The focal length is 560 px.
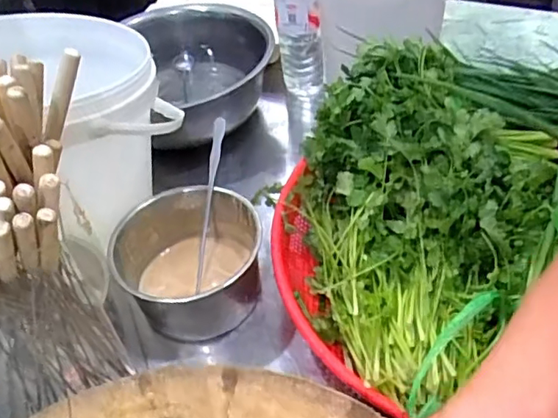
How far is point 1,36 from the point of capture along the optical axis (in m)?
0.605

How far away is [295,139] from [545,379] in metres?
0.607

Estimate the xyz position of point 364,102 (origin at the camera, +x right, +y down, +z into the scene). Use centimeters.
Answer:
(9.4, -11.7, 61.8)

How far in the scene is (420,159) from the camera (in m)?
0.587

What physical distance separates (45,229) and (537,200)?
1.446ft

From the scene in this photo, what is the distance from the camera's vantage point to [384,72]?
62.7 cm

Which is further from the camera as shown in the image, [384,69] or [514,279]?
[384,69]

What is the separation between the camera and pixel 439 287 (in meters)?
0.515

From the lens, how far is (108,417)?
0.419 meters

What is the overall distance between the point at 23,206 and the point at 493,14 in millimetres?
856

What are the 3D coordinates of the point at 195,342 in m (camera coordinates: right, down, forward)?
(-0.084, 0.136, 0.572)

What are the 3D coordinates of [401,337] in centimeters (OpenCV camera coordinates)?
(10.8, 11.3, 49.0)

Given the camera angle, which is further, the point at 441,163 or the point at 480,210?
the point at 441,163

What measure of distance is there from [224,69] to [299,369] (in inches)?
19.23

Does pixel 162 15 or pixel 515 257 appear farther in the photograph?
pixel 162 15

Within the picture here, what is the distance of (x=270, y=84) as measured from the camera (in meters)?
0.901

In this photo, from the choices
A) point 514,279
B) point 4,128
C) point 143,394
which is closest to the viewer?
point 4,128

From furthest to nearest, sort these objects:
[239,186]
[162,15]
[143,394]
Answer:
[162,15] > [239,186] > [143,394]

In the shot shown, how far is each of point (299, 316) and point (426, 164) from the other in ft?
0.695

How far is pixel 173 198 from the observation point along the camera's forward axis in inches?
23.91

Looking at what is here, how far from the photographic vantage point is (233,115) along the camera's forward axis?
79.3 centimetres

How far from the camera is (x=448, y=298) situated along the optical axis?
20.18 inches

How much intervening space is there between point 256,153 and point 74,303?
386 millimetres
